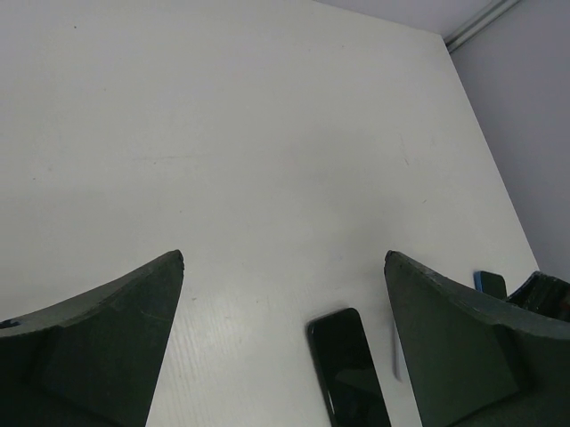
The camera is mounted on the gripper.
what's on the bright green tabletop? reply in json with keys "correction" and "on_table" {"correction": "the tabletop isn't bright green, it's a pale off-white or beige", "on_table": "a black rectangular object, a thin light-coloured stick-like thing and some dark items near the right edge"}
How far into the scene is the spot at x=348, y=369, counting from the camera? 36.9 cm
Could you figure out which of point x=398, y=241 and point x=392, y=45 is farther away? point x=392, y=45
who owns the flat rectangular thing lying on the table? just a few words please can't tell from a photo
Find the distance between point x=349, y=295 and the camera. 40.9 cm
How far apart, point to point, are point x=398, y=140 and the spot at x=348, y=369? 35.8 cm
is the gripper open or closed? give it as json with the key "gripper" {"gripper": "open"}
